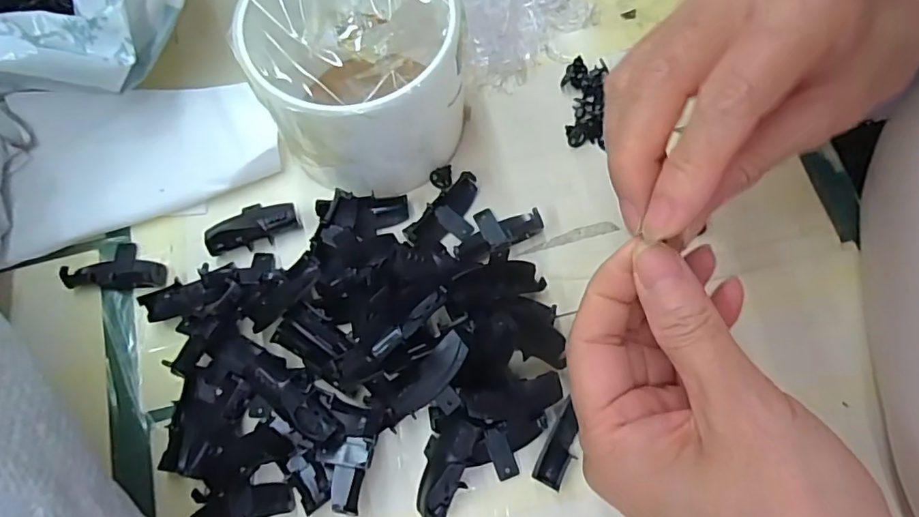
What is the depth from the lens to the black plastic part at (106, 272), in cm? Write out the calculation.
Opposite edges: (59, 275), (165, 265)
True size across the line of sight: about 4.8 cm
Size in the image = sqrt((165 - 59)^2 + (275 - 265)^2) = 106 px
Focal length: about 540 px
Distance from the camera = focal length * true size / size in the image = 540 * 4.8 / 106 = 24.5 cm
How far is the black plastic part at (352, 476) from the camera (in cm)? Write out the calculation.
Opposite edges: (358, 437), (338, 513)
True size across the line of sight: about 3.0 cm
Size in the image = sqrt((358 - 338)^2 + (513 - 437)^2) = 79 px
Distance from the camera = focal length * true size / size in the image = 540 * 3.0 / 79 = 20.5 cm
